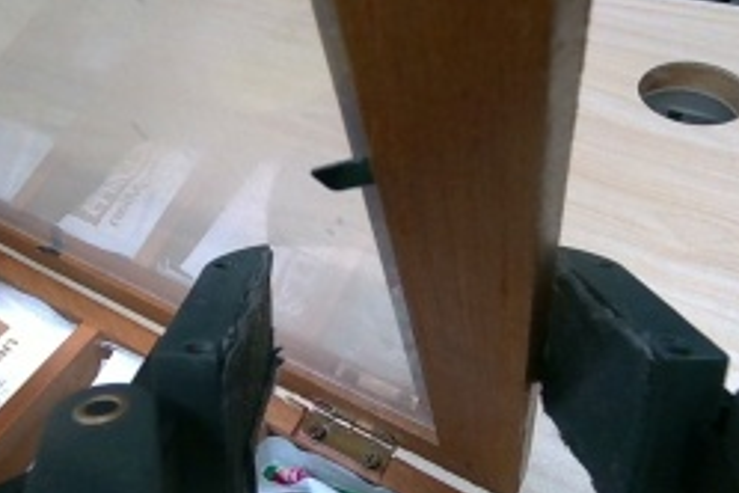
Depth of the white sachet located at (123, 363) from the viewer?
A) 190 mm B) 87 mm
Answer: A)
